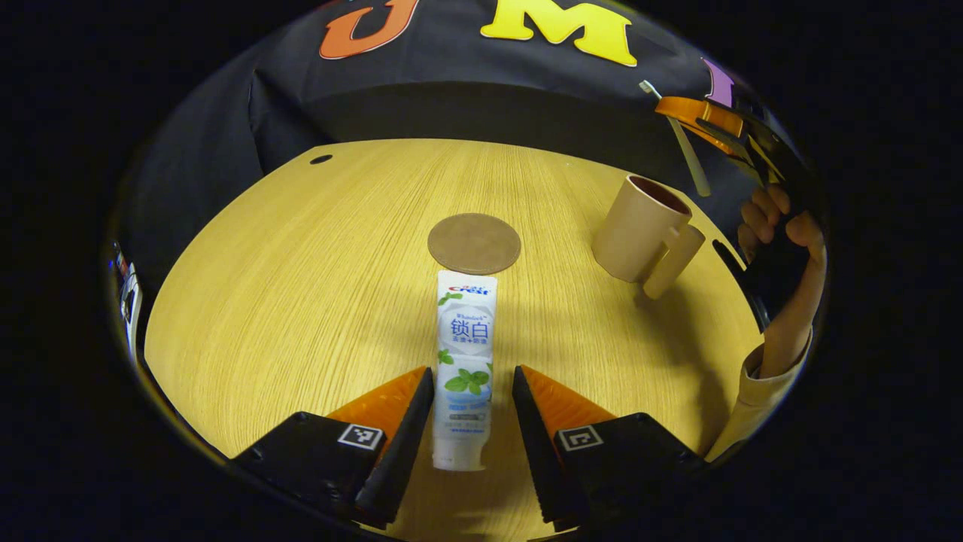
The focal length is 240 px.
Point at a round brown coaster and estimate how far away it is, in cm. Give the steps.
Pixel: (472, 242)
Endpoints: (428, 243), (520, 243)
Size in the image = 520 − 428 = 92 px
Physical size ≈ 9.3 cm
Distance from the camera = focal length × physical size ÷ size in the image = 240 × 9.3 ÷ 92 = 24.3 cm
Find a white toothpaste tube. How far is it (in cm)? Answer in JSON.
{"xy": [453, 422], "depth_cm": 11.1}
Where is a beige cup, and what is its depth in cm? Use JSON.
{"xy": [647, 243], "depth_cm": 18.0}
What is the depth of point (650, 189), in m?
0.187
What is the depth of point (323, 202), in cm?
27.5
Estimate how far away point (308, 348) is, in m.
0.146
